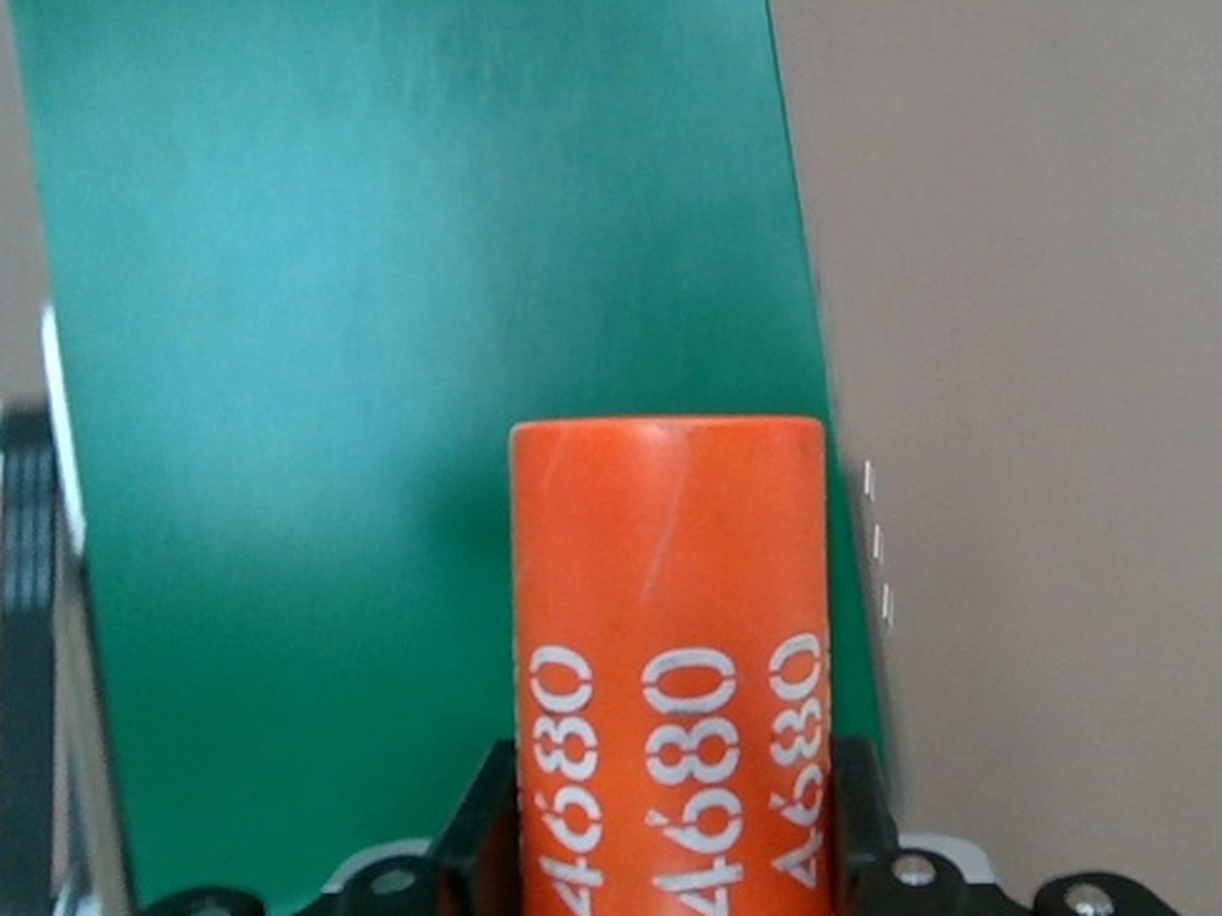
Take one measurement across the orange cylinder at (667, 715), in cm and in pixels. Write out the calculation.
True span ≈ 4.4 cm
Edges: (517, 720), (828, 711)
Apparent span = √((828 - 517)² + (720 - 711)²) = 311 px
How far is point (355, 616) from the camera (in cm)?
19.3
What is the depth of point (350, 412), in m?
0.194
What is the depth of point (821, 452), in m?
0.144
